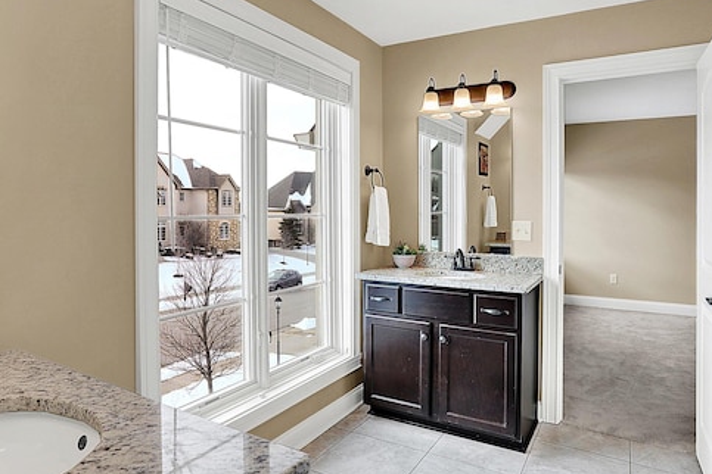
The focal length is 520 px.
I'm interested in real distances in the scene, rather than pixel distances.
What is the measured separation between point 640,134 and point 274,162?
542 centimetres

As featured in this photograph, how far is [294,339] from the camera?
3.03m

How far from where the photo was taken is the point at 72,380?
1194 millimetres

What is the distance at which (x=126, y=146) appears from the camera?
6.07 feet

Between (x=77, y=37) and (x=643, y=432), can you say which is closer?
(x=77, y=37)

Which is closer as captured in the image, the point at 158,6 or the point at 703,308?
the point at 158,6

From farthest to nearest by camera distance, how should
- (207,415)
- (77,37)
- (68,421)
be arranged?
(207,415)
(77,37)
(68,421)

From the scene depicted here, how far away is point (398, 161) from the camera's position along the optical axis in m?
3.75

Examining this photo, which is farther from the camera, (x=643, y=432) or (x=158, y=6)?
(x=643, y=432)

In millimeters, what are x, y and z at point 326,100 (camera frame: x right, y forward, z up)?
(-182, 3143, 832)

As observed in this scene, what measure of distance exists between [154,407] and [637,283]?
22.1 feet

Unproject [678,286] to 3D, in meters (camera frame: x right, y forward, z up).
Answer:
(3.76, 6.36, -0.56)

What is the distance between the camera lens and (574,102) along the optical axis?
5702 millimetres

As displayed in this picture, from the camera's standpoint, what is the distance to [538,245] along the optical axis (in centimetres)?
333

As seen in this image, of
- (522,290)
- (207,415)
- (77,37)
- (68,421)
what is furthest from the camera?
(522,290)

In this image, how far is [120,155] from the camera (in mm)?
1832

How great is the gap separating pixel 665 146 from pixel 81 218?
661 cm

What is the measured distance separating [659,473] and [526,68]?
7.65 feet

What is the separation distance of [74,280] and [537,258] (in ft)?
8.57

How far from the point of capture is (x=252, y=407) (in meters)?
2.50

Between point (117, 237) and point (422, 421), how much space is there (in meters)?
2.10

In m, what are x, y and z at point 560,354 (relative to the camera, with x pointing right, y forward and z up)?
(1.25, 3.33, -0.71)

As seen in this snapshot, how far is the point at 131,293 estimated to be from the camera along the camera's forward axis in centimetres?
190
